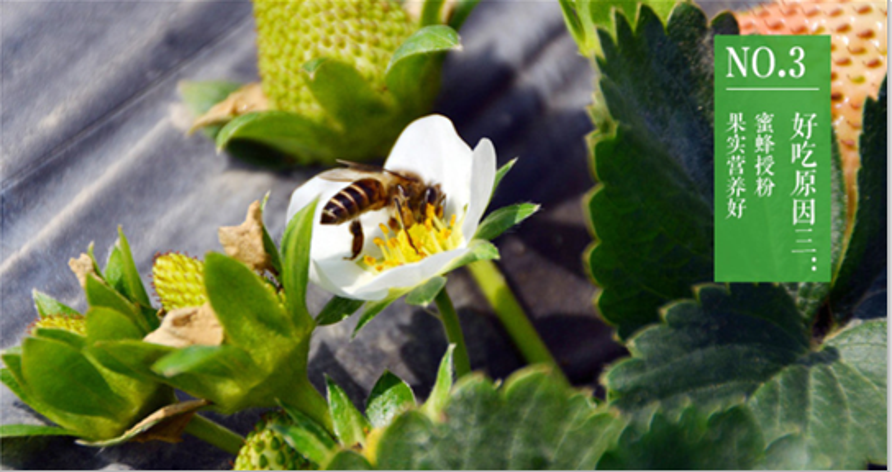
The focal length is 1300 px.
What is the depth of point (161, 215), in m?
0.191
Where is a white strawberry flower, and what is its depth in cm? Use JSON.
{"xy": [427, 236], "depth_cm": 17.6}
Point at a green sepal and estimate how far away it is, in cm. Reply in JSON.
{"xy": [299, 266], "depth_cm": 15.5}
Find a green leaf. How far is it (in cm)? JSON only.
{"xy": [653, 164], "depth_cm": 16.6}
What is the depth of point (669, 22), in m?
0.169
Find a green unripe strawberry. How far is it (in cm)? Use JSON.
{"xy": [179, 281], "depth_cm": 15.7}
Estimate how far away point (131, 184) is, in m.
0.193
